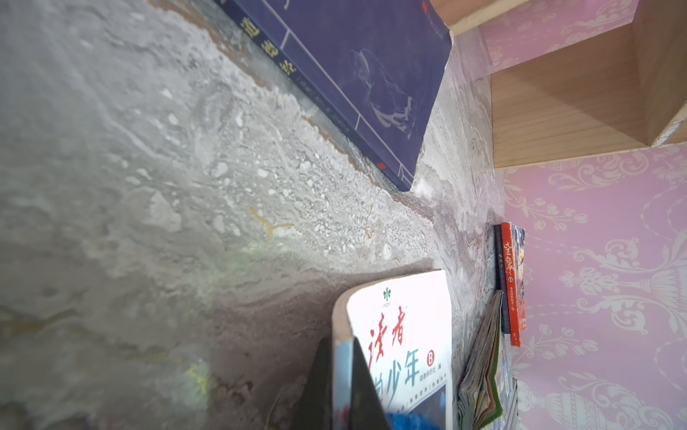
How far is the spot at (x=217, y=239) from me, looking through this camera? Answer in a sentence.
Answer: Looking through the camera, the spot at (x=217, y=239) is about 79 mm away.
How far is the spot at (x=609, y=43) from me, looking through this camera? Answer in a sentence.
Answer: Looking through the camera, the spot at (x=609, y=43) is about 404 mm away.
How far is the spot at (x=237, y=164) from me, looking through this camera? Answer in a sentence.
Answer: Looking through the camera, the spot at (x=237, y=164) is about 86 mm away.
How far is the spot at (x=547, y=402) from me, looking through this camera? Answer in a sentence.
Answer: Looking through the camera, the spot at (x=547, y=402) is about 565 mm away.
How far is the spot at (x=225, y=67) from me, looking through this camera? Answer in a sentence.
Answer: Looking through the camera, the spot at (x=225, y=67) is about 84 mm away.
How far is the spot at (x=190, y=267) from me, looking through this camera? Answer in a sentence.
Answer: Looking through the camera, the spot at (x=190, y=267) is about 73 mm away.
